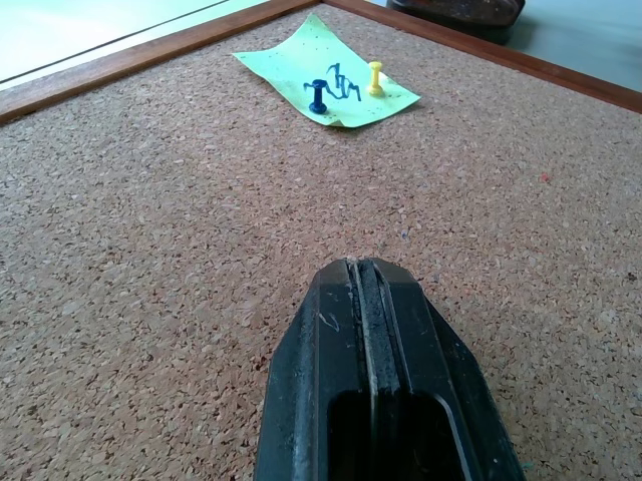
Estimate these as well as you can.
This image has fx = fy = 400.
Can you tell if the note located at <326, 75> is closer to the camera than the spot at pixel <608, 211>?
No

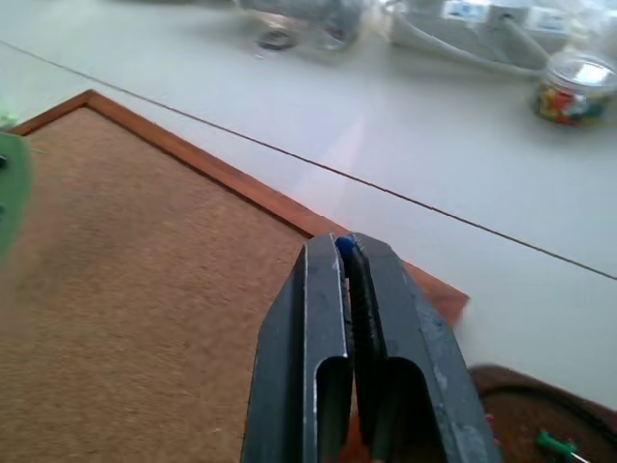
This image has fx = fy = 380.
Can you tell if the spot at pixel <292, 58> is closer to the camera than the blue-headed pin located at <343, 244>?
No

